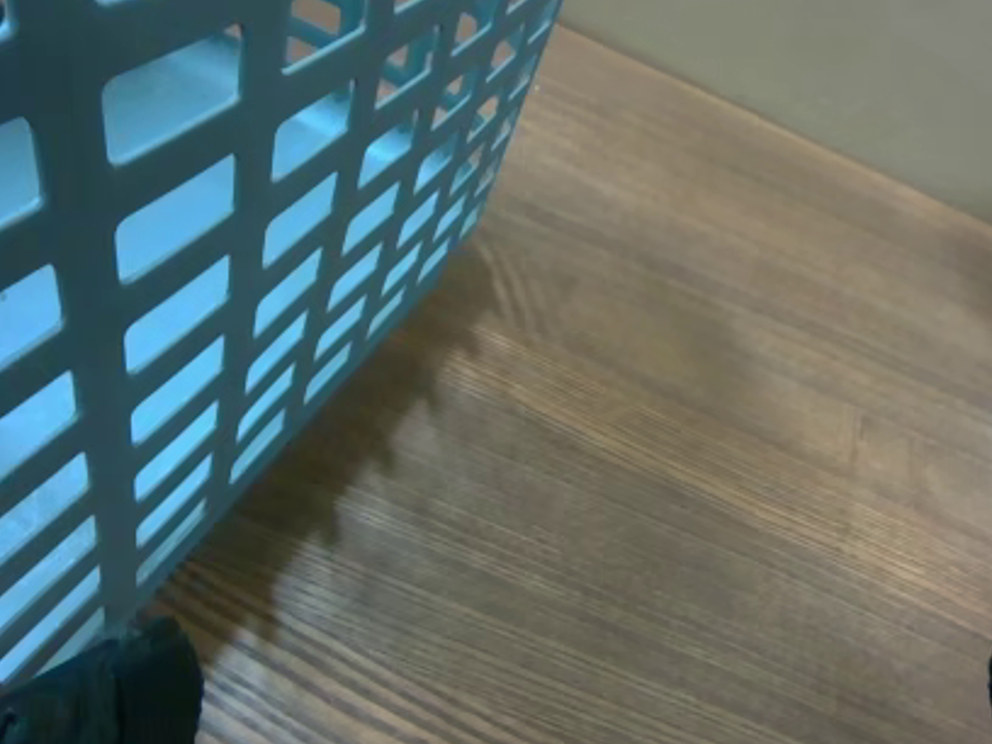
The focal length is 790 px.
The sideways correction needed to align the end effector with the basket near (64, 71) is 6 cm left.
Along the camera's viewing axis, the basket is 9 cm out.
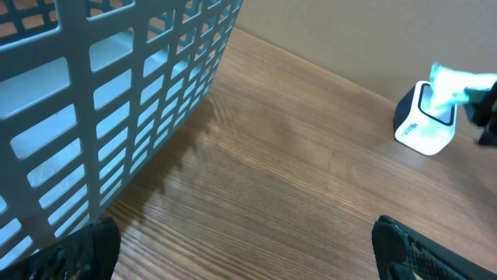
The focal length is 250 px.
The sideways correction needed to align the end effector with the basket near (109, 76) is 6 cm left.
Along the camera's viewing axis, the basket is 12 cm out.
